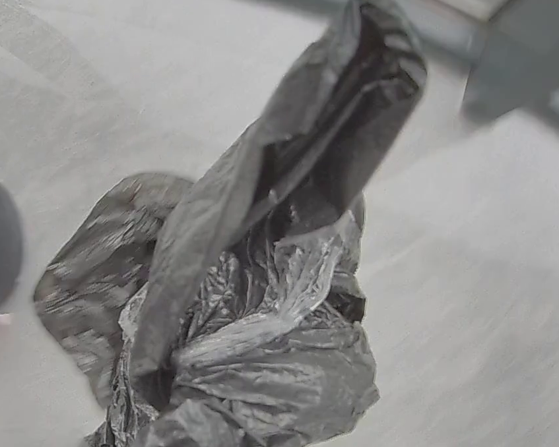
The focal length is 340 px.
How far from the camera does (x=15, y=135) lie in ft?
1.726

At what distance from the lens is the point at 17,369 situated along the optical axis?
0.523 m

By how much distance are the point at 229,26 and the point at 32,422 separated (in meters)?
0.875

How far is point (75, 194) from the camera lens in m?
0.530

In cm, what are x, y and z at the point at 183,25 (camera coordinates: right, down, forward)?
(-15.5, -35.4, 54.3)

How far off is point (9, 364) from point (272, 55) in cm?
78.6

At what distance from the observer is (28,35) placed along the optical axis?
530 millimetres

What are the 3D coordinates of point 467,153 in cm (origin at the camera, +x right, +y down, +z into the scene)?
(31.6, -11.4, 55.3)

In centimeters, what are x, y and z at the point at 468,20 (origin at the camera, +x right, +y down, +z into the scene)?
(33.0, -33.2, 51.1)

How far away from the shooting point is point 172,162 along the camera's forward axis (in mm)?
538

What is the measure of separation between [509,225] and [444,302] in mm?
174

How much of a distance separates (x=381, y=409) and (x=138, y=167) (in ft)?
1.906

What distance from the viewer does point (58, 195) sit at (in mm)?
529

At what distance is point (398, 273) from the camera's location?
21.52 inches

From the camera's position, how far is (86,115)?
533 millimetres

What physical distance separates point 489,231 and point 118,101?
0.668 meters

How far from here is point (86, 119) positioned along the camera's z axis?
21.00 inches

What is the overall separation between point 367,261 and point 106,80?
543mm
